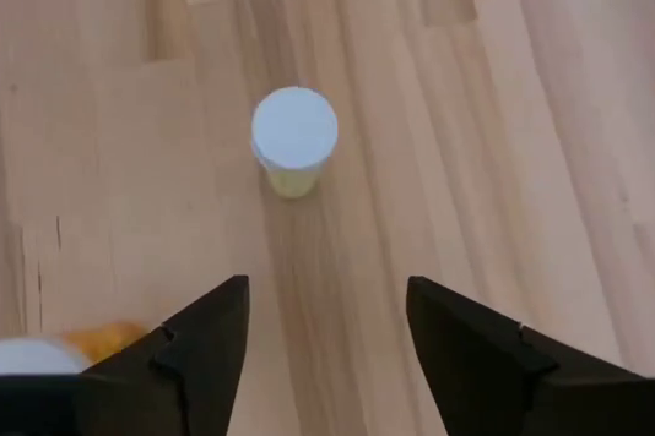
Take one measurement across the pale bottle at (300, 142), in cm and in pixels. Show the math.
Real size ≈ 2.6 cm
Edges: (252, 142), (336, 142)
Size in pixels = 336 − 252 = 84 px
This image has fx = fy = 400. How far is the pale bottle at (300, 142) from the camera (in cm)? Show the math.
Depth = focal length × real size / size in pixels = 400 × 2.6 / 84 = 12.4 cm
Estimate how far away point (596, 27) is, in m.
0.193
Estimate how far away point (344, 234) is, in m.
0.177
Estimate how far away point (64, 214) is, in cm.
17.7
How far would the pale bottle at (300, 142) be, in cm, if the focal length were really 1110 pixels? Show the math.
Depth = focal length × real size / size in pixels = 1110 × 2.6 / 84 = 34.4 cm
